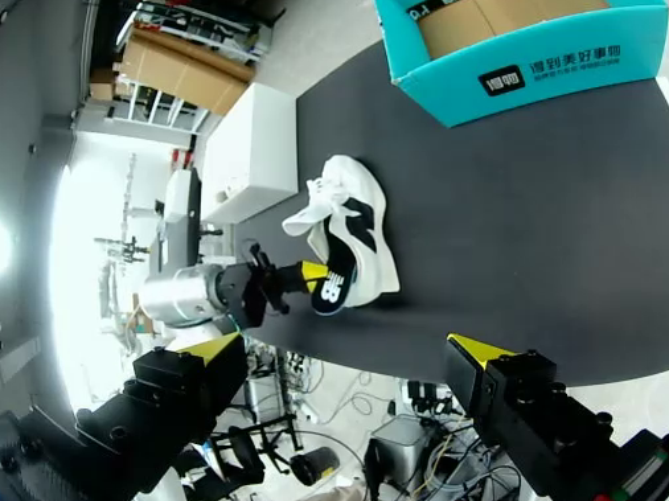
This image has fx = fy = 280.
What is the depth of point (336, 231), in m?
0.437
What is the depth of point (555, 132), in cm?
29.1
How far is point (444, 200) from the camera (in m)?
0.419
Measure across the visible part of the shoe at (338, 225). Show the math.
True size ≈ 23.3 cm
Opposite edges: (320, 177), (368, 301)
Size in the image = sqrt((368 - 320)^2 + (301 - 177)^2) = 133 px
